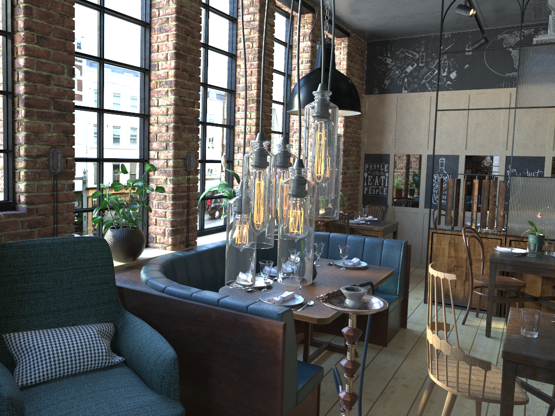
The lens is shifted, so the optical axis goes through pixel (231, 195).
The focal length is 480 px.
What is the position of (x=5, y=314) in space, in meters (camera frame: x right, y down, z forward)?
(-1.08, 0.57, 2.28)

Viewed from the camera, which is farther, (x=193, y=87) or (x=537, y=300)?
(x=537, y=300)

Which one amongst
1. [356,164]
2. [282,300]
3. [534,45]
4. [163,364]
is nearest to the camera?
[163,364]

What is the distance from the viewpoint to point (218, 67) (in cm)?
446

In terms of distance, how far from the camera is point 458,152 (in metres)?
6.55

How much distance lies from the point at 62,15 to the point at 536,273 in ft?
13.5

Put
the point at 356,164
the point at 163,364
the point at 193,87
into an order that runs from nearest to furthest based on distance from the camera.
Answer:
the point at 163,364
the point at 193,87
the point at 356,164

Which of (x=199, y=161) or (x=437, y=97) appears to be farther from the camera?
(x=437, y=97)

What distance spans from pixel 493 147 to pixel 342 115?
3.83 meters

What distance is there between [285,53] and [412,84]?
233 cm

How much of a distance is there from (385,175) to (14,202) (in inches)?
224

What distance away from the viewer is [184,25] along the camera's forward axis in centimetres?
356

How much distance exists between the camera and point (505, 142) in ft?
20.5

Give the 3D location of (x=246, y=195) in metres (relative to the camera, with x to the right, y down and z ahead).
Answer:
(0.03, 0.00, 1.11)

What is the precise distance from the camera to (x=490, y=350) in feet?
13.0

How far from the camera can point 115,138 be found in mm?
3432

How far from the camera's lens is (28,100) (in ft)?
8.26

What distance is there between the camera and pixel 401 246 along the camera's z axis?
425 centimetres

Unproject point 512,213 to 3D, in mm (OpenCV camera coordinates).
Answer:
(2787, 173, 4739)

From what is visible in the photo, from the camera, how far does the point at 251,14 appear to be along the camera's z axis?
4.53m

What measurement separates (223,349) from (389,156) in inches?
214

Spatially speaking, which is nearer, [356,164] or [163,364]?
[163,364]

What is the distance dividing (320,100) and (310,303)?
2.01 metres
